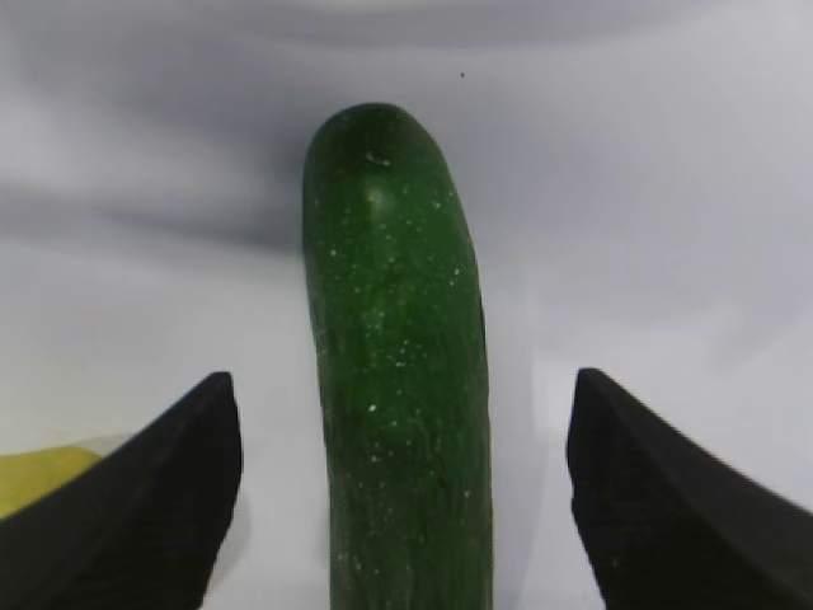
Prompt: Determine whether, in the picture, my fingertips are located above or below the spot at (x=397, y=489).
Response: above

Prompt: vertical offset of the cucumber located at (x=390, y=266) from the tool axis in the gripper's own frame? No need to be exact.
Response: 21mm up

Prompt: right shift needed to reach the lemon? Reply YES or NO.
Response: NO

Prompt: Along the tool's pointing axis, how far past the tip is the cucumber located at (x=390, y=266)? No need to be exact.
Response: 24mm

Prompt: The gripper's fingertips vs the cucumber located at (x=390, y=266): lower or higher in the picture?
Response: lower

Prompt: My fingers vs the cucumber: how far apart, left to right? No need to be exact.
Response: 2mm left

